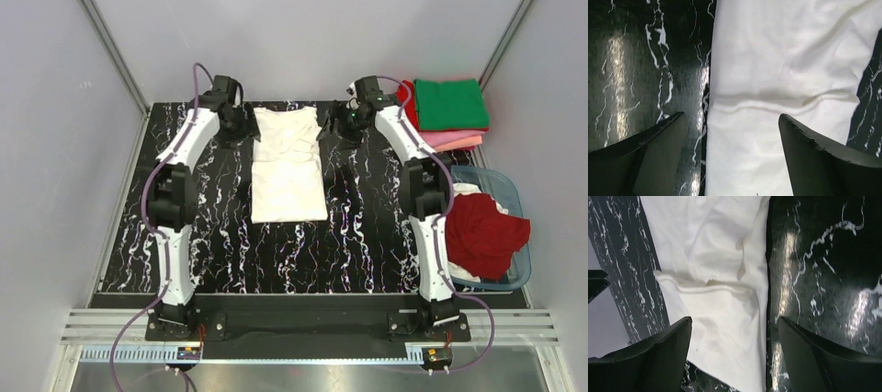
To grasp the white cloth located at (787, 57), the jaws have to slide right.
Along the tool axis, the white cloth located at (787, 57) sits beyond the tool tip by 4.0 inches.
